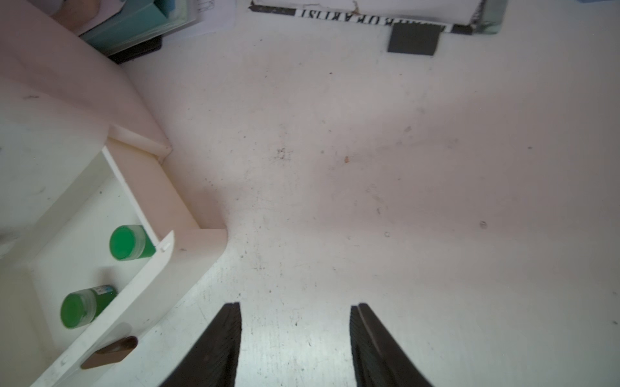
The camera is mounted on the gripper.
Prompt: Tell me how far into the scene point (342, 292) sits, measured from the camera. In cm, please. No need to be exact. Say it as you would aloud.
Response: Twenty centimetres

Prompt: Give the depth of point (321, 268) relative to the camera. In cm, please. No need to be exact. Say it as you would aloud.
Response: Twenty-one centimetres

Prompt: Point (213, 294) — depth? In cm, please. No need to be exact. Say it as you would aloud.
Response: Twenty-three centimetres

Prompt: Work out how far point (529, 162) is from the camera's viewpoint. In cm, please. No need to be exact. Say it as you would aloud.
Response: Nineteen centimetres

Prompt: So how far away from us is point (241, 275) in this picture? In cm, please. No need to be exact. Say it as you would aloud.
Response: Twenty-three centimetres

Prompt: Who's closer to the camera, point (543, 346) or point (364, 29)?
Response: Point (543, 346)

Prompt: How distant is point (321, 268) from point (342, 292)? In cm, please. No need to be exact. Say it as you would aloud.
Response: Three centimetres

